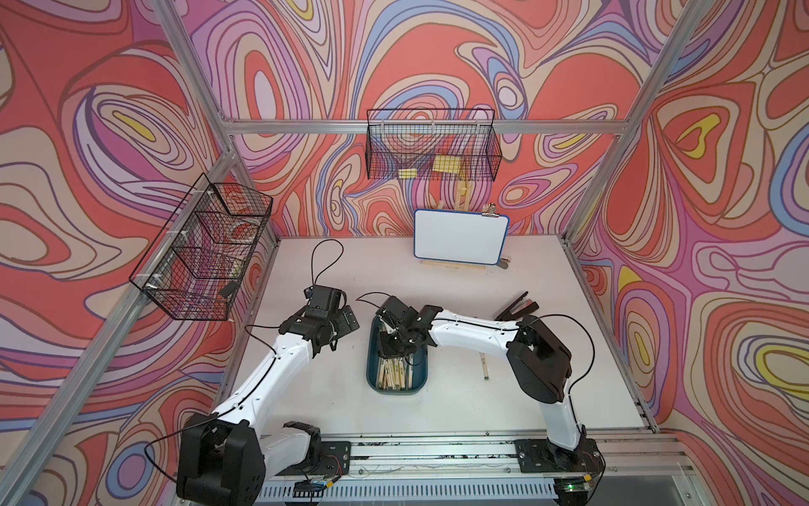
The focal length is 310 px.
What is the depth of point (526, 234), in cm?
126.8
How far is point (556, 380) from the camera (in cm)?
50.7
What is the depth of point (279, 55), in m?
0.793
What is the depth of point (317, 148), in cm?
98.6
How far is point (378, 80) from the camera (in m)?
0.841
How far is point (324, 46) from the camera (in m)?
0.781
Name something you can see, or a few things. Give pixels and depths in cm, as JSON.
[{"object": "small white whiteboard", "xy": [466, 236], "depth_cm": 99.9}, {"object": "wooden whiteboard stand", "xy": [462, 196], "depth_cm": 93.6}]
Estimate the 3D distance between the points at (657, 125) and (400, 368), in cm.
95.1
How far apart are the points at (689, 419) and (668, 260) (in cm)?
38.2
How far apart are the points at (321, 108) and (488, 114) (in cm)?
49.0
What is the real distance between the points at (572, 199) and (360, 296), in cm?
86.8
